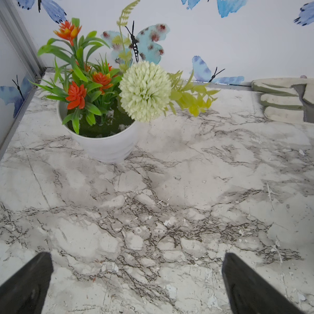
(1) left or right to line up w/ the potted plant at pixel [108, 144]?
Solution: left
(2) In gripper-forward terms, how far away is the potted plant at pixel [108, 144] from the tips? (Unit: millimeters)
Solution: 167
